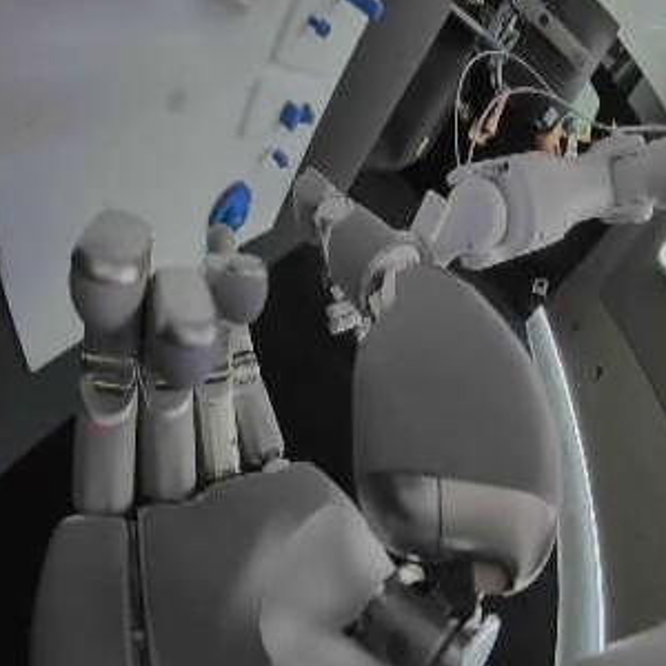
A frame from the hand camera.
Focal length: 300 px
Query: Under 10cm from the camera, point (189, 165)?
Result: No
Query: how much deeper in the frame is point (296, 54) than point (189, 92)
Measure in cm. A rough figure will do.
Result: About 6cm
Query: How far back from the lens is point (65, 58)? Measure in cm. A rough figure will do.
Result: About 8cm
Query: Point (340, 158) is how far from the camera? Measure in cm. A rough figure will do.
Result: About 58cm
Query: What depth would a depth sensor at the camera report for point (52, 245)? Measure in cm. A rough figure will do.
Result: About 13cm
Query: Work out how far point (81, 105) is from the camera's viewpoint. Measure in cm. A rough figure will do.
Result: About 10cm
